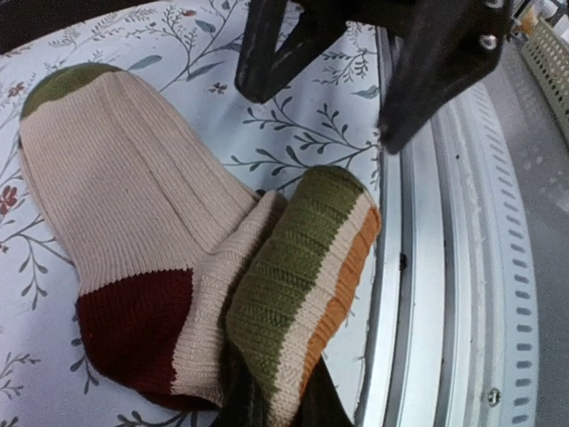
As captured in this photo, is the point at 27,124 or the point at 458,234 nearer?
the point at 27,124

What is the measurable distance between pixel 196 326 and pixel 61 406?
7.1cm

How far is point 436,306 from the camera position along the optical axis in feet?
0.433

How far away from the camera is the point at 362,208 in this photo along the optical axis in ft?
0.315

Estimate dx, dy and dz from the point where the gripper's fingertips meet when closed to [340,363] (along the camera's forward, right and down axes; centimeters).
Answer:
(1.8, 2.4, 1.1)

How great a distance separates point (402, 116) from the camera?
0.249 feet

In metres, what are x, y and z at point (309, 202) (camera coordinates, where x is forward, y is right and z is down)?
(0.095, 0.009, -0.002)

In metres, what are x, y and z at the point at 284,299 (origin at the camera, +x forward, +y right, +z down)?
(0.080, 0.001, 0.024)

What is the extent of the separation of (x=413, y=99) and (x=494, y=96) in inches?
10.61

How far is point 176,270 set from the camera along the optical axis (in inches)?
4.13

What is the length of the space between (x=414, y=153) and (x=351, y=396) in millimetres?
142

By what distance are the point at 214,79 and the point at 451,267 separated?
172mm

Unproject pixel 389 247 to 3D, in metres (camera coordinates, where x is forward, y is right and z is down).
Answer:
(0.141, 0.053, 0.019)

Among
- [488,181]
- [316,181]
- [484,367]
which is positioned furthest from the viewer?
[488,181]

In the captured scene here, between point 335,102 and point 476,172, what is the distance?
0.111m

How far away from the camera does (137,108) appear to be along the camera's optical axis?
132 mm

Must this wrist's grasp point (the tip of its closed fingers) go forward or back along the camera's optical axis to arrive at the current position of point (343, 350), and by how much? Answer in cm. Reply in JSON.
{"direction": "forward", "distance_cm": 2.1}

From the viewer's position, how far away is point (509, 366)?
0.398 ft

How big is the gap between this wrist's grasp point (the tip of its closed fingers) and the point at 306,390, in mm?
28

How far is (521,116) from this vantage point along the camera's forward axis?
0.249 metres

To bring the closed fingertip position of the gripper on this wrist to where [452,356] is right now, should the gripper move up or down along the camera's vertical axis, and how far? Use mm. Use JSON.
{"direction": "down", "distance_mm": 21}

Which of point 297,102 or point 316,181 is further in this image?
point 297,102

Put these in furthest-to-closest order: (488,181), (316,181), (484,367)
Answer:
(488,181)
(484,367)
(316,181)

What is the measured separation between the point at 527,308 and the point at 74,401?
0.243m

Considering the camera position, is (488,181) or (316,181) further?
(488,181)

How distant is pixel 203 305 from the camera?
95 mm

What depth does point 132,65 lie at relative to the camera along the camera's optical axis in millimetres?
162
